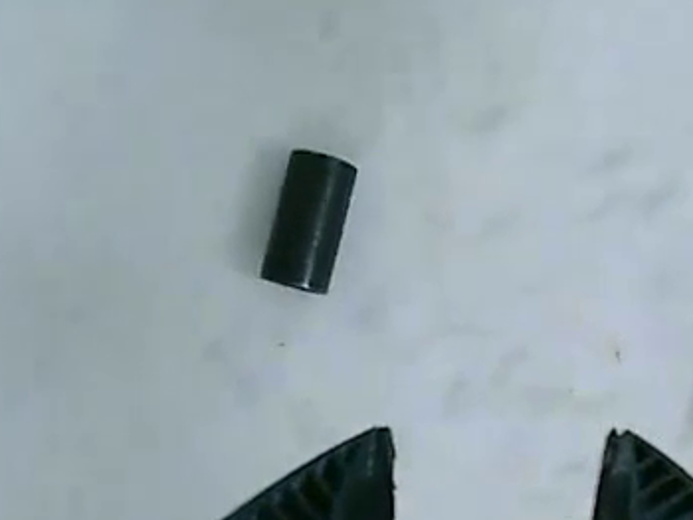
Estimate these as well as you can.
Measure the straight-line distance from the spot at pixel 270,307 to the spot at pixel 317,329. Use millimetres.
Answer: 14 mm
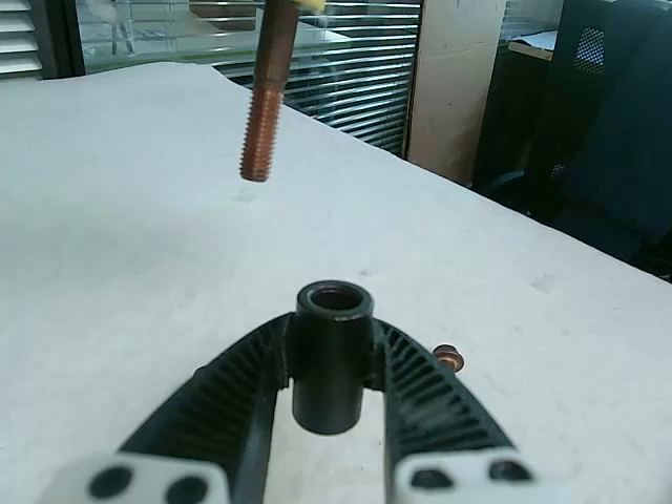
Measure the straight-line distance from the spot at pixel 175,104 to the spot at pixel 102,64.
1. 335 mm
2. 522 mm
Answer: 1. 335 mm
